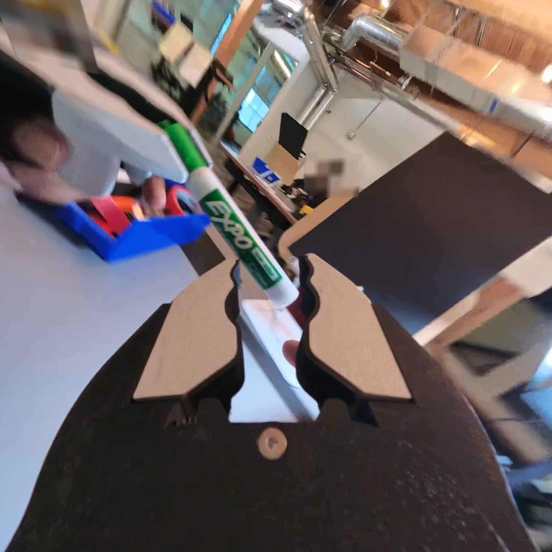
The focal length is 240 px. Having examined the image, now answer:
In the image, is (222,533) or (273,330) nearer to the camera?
(222,533)

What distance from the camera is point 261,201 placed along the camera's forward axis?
2048mm

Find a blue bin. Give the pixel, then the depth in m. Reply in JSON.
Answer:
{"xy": [148, 237], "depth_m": 0.413}

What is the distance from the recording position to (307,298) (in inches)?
4.13

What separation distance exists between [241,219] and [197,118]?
4.895 m

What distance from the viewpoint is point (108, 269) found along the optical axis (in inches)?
14.94

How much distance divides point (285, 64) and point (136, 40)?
2787 mm

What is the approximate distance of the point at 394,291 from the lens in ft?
1.467

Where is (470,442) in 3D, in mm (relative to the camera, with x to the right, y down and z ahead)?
(43, 37, 54)

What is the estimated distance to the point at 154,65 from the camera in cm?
312.7

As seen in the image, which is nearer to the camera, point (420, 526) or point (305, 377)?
point (420, 526)

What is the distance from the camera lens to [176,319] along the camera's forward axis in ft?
0.279

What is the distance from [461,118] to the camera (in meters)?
3.752

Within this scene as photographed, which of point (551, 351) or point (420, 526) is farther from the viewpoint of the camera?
point (551, 351)

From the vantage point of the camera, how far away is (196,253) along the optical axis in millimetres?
589

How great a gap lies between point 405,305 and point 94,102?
474 mm

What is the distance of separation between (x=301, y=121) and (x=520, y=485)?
581.4 centimetres

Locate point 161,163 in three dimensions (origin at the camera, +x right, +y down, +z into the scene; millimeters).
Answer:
(-55, -55, 115)
